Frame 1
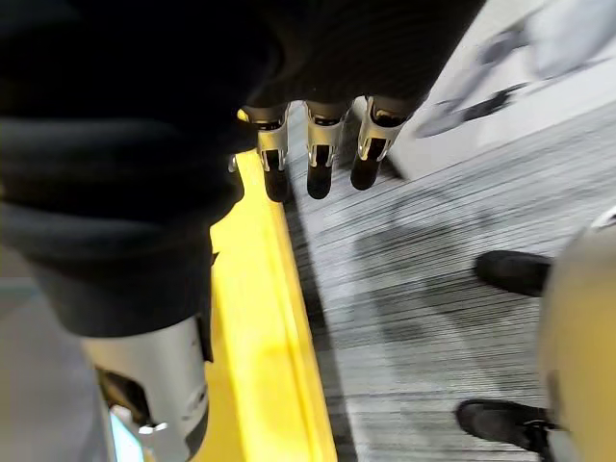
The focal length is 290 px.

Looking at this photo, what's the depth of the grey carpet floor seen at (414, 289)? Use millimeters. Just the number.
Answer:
547
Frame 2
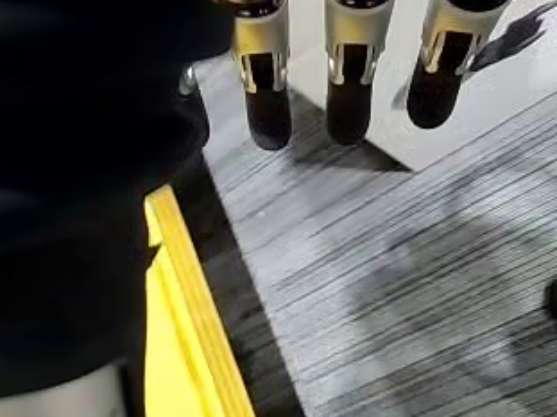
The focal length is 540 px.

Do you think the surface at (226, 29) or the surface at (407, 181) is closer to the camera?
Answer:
surface at (226, 29)
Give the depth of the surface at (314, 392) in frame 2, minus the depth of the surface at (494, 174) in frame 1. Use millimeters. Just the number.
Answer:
144
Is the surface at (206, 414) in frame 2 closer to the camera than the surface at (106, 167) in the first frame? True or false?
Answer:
false
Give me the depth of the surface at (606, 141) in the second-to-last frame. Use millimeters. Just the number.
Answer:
413
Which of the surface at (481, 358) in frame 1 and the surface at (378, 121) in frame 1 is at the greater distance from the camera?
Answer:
surface at (481, 358) in frame 1
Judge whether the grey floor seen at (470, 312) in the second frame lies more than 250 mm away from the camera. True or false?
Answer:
true
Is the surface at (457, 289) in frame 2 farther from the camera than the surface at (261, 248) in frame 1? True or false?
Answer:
true
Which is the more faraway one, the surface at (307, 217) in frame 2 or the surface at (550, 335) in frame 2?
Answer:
surface at (307, 217) in frame 2
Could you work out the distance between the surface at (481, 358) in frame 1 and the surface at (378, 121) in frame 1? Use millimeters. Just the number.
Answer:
534
